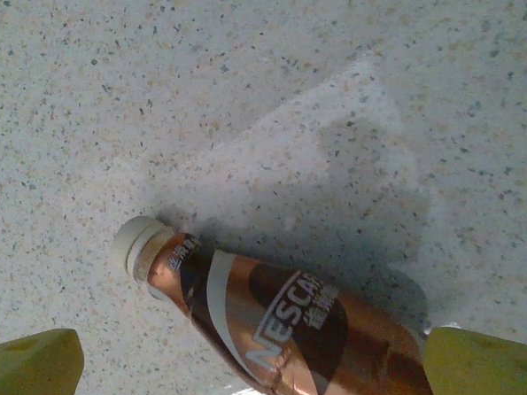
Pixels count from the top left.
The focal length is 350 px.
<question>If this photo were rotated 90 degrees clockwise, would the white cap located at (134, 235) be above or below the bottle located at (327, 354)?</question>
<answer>Above</answer>
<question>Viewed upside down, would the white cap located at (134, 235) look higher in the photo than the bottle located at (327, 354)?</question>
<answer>No</answer>
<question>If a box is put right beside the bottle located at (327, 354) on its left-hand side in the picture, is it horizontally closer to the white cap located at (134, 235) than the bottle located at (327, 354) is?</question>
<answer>Yes</answer>
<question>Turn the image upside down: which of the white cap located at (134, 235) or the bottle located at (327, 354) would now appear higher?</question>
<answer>The bottle</answer>
